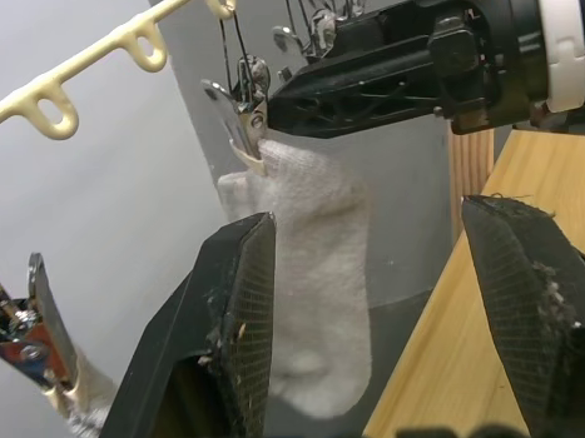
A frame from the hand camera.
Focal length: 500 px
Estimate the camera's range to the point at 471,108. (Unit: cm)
15.1 centimeters
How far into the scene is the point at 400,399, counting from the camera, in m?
0.303 meters
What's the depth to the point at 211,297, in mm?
73 millimeters
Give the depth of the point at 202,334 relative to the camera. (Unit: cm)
6.8 centimeters
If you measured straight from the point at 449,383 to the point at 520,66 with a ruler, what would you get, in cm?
22.1 centimeters
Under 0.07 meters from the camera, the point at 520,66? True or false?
False
